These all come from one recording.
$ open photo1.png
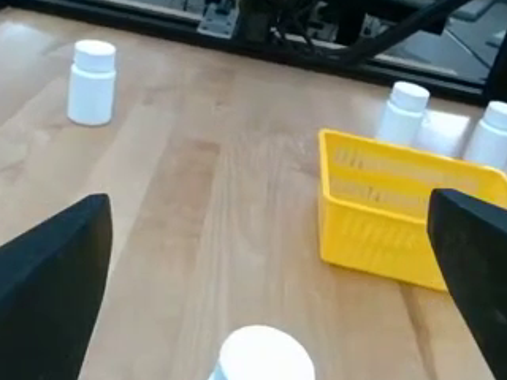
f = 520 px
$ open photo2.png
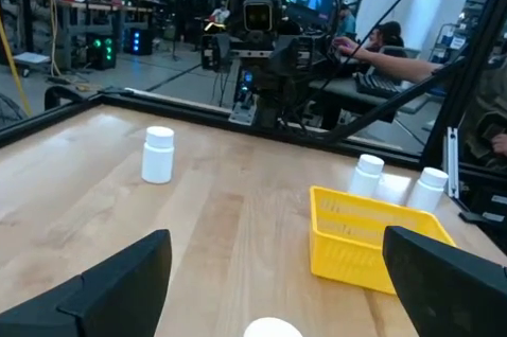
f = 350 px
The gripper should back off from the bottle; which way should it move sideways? Right
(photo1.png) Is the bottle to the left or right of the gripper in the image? Left
